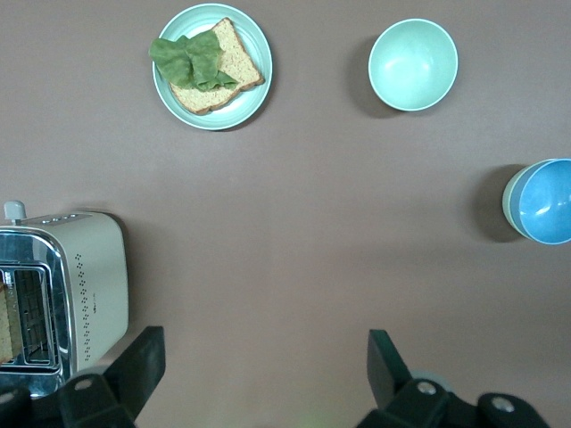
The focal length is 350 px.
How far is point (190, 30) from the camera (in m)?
0.570
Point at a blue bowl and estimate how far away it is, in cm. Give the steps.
Pixel: (536, 202)
Opposite edges: (536, 163), (536, 241)
Span in pixels = 241 - 163 = 78 px
Real span ~ 12.4 cm
Depth = focal length * real span / span in pixels = 350 * 12.4 / 78 = 55.6 cm
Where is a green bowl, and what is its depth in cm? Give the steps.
Pixel: (413, 60)
Opposite edges: (413, 19), (413, 110)
Span in pixels = 110 - 19 = 91 px
Real span ~ 13.2 cm
Depth = focal length * real span / span in pixels = 350 * 13.2 / 91 = 50.8 cm
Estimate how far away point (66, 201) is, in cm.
63.4
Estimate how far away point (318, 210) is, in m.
0.615
